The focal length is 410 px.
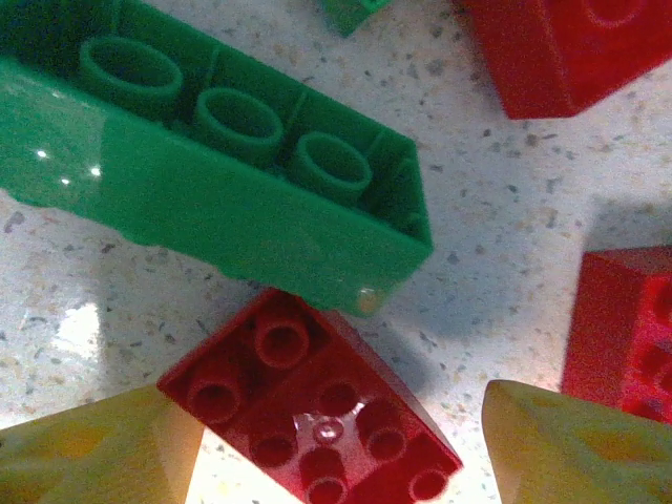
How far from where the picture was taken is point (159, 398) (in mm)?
79

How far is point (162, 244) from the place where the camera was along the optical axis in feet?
0.193

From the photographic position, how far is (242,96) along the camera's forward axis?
0.208 feet

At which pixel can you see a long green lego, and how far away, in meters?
(221,179), 0.053 meters

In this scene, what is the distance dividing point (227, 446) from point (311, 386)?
0.128 feet

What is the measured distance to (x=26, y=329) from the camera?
85mm

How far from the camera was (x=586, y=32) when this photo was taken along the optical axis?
2.66 inches

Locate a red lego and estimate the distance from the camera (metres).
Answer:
[315, 404], 0.080 metres

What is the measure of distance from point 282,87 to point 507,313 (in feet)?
0.259

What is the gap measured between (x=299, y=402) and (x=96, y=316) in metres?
0.048

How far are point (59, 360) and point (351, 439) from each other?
65 mm

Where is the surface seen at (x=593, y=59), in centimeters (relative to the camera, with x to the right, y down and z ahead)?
(4.4, -3.3, 6.9)

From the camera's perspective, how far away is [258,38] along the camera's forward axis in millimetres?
78

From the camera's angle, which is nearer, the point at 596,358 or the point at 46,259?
the point at 46,259

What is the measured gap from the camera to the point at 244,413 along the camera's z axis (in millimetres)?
79

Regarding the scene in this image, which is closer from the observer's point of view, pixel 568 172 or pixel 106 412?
pixel 106 412

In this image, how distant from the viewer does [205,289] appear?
9.0 cm

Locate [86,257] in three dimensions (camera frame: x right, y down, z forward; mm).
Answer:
(-51, 1, 83)
